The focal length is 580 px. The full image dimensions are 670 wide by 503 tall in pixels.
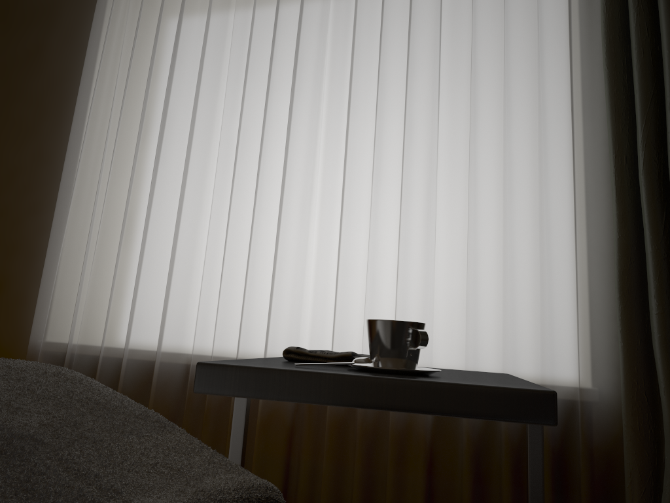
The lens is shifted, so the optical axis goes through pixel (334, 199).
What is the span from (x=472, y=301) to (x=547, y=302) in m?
0.22

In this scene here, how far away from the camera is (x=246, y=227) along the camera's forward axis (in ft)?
7.04

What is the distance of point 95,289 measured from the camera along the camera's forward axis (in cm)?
225

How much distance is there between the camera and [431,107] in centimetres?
200

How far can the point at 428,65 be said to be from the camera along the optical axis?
81.0 inches

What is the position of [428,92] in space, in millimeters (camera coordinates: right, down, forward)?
(328, -375, 2032)

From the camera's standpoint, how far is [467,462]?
1678 mm

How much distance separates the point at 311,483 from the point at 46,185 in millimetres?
1740

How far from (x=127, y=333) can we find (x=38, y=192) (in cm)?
91

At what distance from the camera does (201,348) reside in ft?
6.78

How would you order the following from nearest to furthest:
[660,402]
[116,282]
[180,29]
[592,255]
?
[660,402] < [592,255] < [116,282] < [180,29]

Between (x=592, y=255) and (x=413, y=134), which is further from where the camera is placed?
(x=413, y=134)

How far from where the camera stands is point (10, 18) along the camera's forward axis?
2961 millimetres

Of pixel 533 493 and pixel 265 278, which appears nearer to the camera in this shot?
pixel 533 493

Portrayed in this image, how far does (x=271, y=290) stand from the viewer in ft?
6.57

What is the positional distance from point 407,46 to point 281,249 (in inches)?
34.2

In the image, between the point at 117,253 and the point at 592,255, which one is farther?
the point at 117,253

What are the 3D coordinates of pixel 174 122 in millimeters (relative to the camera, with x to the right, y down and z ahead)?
(-655, -312, 2356)

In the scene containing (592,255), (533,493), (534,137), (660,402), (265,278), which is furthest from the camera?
(265,278)

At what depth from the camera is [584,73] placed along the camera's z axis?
1.87 meters

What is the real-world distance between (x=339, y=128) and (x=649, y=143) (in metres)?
1.00

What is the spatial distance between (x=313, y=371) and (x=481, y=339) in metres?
1.10

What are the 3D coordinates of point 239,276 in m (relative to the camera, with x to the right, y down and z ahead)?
(-0.35, 0.28, 2.10)
